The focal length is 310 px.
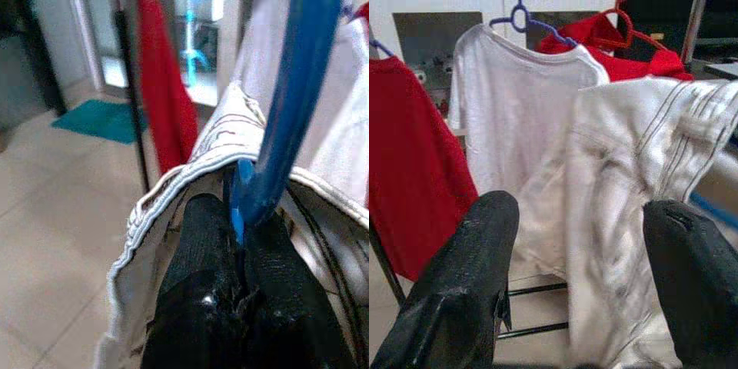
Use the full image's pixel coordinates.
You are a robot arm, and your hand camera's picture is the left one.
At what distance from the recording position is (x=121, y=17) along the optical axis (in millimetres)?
558

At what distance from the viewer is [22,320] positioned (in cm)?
88.3

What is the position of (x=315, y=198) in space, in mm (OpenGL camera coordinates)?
(36, -4, -84)

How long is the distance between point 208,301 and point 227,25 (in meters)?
0.98

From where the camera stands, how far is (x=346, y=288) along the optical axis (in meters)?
0.09

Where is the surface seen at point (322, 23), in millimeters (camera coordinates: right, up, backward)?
(32, 37, -70)

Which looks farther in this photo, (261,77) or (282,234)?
(261,77)

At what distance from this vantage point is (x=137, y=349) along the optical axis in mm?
119

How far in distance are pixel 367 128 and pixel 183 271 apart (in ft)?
1.13

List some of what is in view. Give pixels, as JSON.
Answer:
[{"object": "blue hanger", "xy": [289, 100]}]

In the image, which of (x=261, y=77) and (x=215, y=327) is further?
(x=261, y=77)

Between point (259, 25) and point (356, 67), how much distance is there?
0.23 m

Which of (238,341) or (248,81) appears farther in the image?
(248,81)

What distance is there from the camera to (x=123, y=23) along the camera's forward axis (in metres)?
0.56

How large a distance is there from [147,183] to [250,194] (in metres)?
0.71

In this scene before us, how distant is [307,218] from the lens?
9.2 centimetres

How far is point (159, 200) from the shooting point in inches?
3.53

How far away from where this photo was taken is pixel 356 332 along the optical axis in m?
0.09
